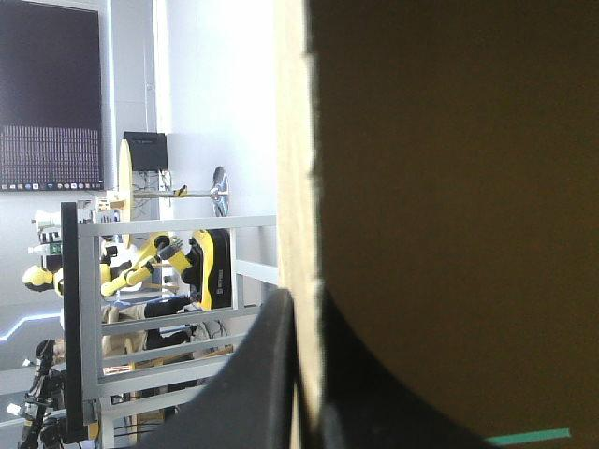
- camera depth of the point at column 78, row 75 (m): 5.45
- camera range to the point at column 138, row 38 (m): 5.59
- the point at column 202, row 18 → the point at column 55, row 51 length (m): 2.32
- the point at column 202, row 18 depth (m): 4.02
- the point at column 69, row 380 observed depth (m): 1.58
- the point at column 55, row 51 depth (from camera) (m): 5.31
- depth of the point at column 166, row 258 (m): 3.47
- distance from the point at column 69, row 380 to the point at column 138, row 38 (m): 4.89
